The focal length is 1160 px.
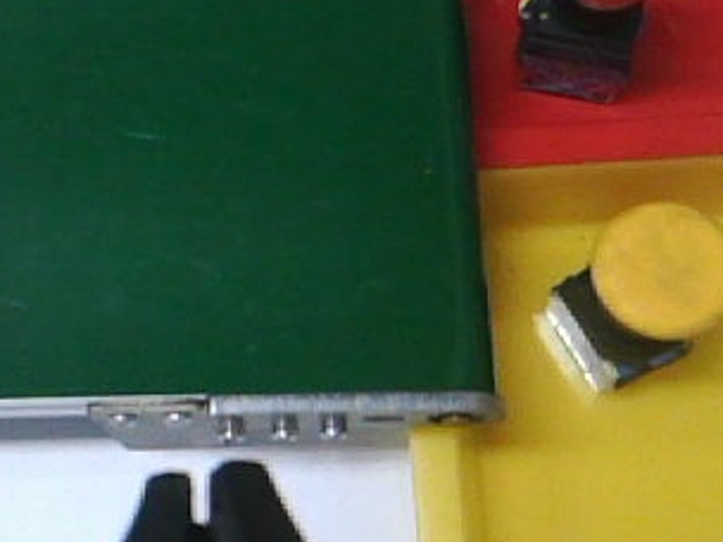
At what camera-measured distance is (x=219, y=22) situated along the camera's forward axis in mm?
351

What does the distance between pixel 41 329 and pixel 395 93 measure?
0.12m

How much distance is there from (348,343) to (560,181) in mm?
104

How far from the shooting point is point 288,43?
1.144 ft

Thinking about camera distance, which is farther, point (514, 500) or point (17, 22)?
point (514, 500)

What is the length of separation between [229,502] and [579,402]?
293mm

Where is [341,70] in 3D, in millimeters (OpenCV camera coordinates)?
(-6, -60, 346)

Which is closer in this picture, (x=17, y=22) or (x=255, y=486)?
(x=255, y=486)

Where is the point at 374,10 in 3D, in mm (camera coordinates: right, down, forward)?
(4, -78, 352)

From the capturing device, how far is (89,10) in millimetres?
351

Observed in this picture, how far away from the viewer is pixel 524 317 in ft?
1.29

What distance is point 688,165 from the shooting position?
381mm

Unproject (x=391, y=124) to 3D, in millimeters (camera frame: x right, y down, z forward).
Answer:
(8, -42, 341)

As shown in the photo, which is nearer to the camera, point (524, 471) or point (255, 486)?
point (255, 486)

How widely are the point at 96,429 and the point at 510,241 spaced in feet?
0.50

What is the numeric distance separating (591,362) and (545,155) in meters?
0.07

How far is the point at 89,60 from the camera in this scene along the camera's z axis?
1.137 feet

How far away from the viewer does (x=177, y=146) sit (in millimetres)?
339

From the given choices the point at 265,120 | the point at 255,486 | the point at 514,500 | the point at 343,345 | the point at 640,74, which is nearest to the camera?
the point at 255,486

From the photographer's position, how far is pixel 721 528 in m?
0.37

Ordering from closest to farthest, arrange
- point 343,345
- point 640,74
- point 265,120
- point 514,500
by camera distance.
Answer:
1. point 343,345
2. point 265,120
3. point 514,500
4. point 640,74

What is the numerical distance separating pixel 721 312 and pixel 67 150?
18.6 cm

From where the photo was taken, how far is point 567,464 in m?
0.38
